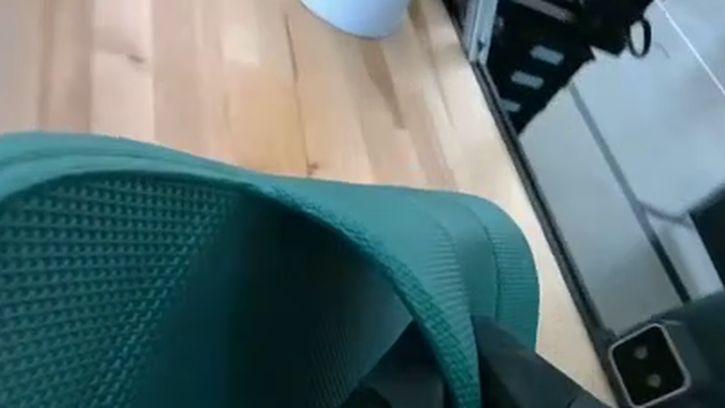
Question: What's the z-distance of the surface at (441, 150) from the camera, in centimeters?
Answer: roughly 45.2 centimeters

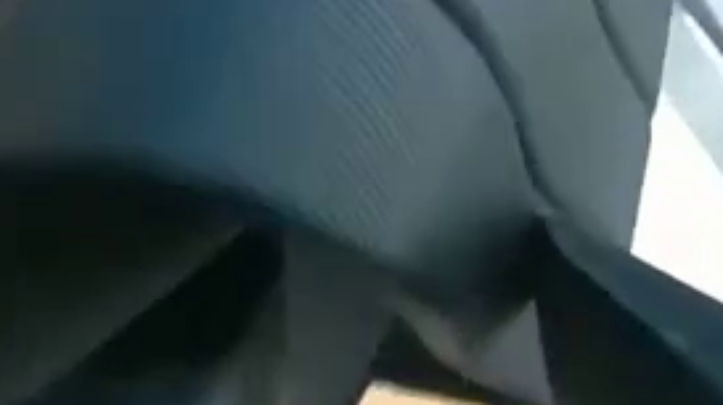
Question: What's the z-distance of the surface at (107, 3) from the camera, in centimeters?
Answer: roughly 8.6 centimeters

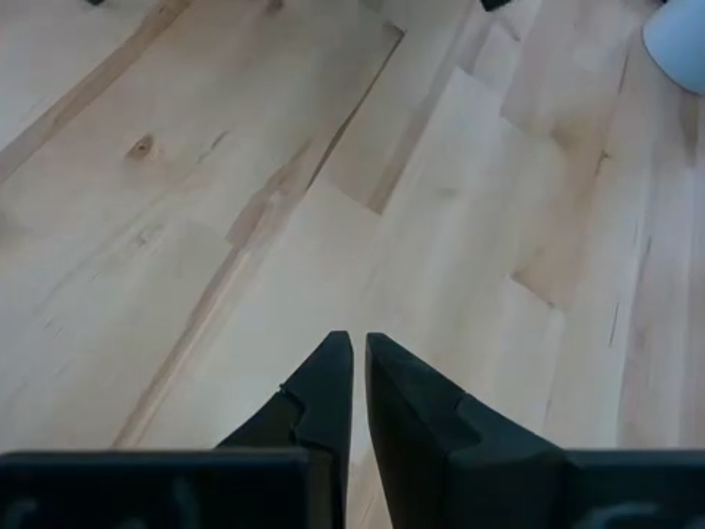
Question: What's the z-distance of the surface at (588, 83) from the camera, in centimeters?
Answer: roughly 44.3 centimeters

